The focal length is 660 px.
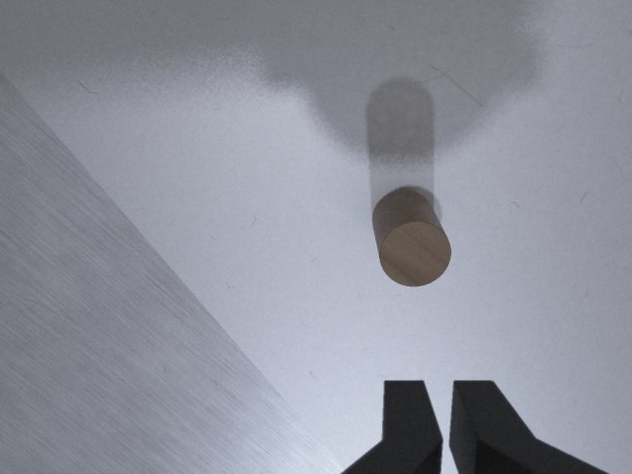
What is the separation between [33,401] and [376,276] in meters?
0.235

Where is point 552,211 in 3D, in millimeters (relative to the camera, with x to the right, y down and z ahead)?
(131, -14, 372)

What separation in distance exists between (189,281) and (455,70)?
190 mm

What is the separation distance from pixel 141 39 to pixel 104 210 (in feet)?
0.323

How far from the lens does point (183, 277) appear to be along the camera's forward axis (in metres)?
0.389

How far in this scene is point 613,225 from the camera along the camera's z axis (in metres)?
0.375

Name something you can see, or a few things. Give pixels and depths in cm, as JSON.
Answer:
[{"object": "cylinder", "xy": [410, 239], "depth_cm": 32.2}]

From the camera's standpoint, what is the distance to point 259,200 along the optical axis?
0.372 metres

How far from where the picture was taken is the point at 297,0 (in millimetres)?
335

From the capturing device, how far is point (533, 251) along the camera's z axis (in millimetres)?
381

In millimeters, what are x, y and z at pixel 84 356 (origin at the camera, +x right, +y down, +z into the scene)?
(-144, 75, 410)

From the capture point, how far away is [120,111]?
0.355 m

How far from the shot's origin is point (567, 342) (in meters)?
0.401

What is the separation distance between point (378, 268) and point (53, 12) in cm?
22.2

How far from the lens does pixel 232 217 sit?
1.232 feet

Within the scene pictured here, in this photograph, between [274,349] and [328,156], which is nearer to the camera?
[328,156]
